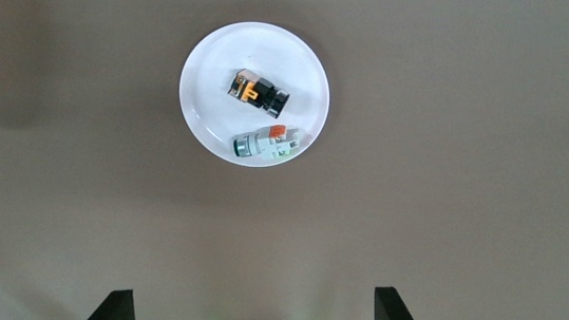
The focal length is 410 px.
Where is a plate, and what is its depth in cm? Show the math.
Position in the image: (261, 48)
Opposite edges: (179, 94), (328, 94)
Span in the image = 328 - 179 = 149 px
True span ≈ 18.3 cm
Distance from the camera = focal length · true span / span in the image = 410 · 18.3 / 149 = 50.4 cm
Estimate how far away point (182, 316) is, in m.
0.68
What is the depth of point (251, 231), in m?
0.60
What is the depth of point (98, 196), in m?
0.59
